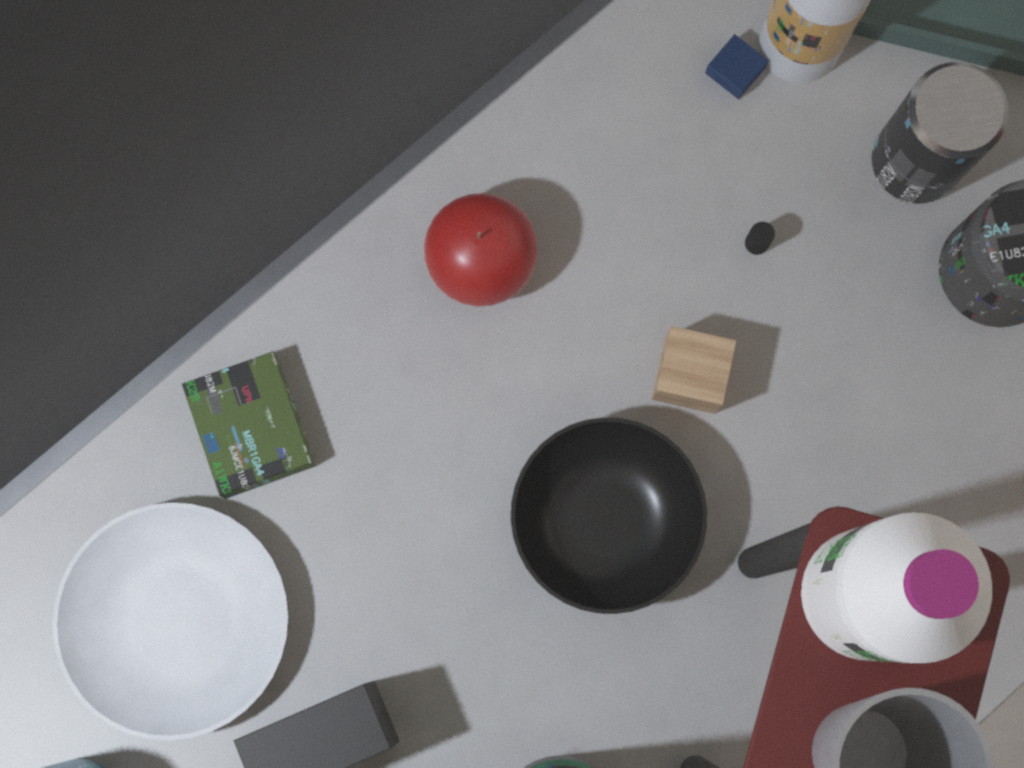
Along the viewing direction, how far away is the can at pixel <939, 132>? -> 1.083 metres.
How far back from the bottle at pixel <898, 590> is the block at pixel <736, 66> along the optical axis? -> 0.459 metres.
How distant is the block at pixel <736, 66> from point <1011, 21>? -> 0.209 metres.
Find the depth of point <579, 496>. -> 1.165 metres.
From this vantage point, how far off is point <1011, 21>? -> 1.219 metres.
